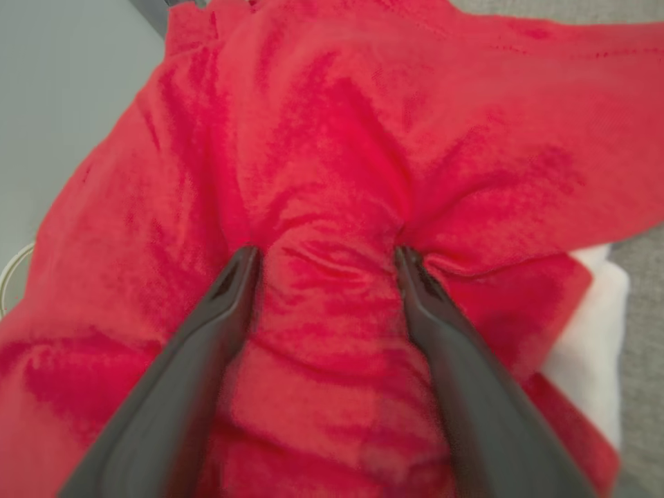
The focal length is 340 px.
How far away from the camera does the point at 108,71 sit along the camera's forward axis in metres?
0.496

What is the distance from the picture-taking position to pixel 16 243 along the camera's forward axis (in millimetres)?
450

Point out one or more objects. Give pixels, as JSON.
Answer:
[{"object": "red garment", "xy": [358, 138]}]

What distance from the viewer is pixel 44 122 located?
1.443ft

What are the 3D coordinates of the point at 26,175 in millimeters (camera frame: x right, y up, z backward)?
(-426, 103, -440)

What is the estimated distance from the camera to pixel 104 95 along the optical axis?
50.4 cm

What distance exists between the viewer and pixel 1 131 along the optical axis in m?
0.397

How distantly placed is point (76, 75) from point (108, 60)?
5.8cm

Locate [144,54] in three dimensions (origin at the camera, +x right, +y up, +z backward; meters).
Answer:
(-0.314, 0.327, -0.538)

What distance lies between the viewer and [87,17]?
0.440 meters

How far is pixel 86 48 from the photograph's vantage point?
0.456 m

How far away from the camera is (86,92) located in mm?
477
